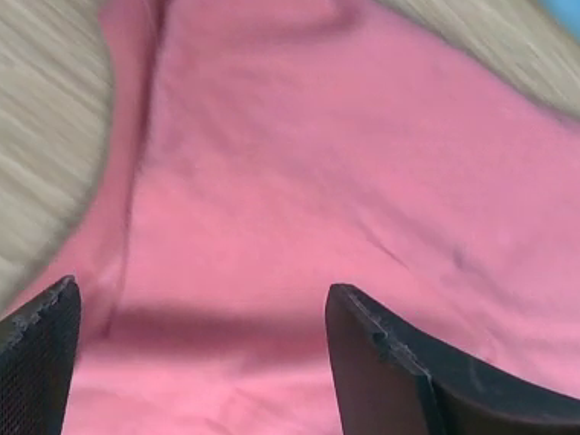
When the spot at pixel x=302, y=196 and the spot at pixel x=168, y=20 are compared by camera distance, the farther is the spot at pixel x=302, y=196.
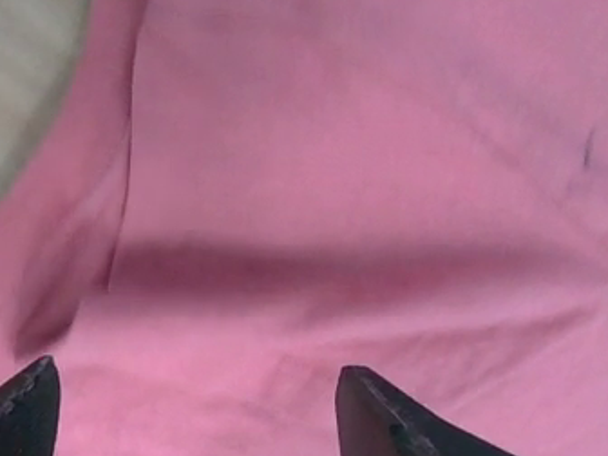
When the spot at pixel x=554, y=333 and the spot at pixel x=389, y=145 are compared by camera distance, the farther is the spot at pixel x=554, y=333.
